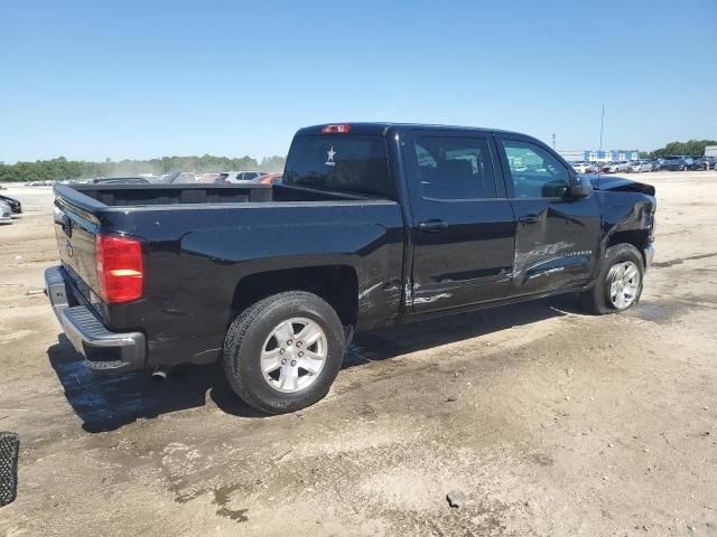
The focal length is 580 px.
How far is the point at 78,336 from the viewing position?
3365 millimetres

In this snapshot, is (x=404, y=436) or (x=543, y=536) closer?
(x=543, y=536)

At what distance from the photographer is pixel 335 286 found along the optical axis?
4.22 m

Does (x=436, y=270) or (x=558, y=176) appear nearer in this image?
(x=436, y=270)

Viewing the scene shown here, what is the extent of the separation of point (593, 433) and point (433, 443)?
1.02 metres

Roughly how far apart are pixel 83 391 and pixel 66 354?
940 mm

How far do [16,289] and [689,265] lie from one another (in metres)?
9.98

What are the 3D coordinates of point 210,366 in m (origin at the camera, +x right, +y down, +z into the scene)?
(-1.26, 0.83, 4.88)

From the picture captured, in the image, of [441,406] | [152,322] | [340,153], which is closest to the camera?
[152,322]

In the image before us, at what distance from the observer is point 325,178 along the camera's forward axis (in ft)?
16.5

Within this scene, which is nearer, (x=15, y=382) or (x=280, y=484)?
(x=280, y=484)

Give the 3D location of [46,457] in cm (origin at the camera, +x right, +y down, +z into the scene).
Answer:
(-181, 110, 335)

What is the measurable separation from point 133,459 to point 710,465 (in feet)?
10.7

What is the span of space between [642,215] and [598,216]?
0.89 meters

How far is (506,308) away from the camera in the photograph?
6668 millimetres

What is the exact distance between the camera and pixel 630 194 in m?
6.08

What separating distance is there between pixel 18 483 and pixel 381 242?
259 centimetres

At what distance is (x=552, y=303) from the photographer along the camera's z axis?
6.83 m

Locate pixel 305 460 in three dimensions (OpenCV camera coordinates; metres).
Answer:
(-0.31, 1.11, 3.32)

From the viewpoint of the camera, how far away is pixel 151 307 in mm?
3301

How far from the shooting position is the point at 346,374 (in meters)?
4.65

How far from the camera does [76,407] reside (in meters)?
4.02

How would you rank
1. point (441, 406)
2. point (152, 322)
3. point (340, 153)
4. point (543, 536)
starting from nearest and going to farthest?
point (543, 536) < point (152, 322) < point (441, 406) < point (340, 153)
